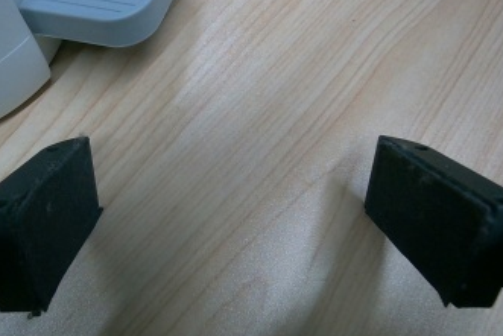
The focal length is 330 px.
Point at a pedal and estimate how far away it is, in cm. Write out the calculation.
Position in the image: (97, 8)
Edge pixels: (23, 14), (164, 14)
Size in pixels = 164 - 23 = 141 px
Actual size ≈ 3.9 cm
Distance = focal length × actual size / size in pixels = 330 × 3.9 / 141 = 9.1 cm
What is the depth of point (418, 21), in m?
0.132
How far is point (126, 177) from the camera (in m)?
0.103
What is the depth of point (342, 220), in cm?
9.8
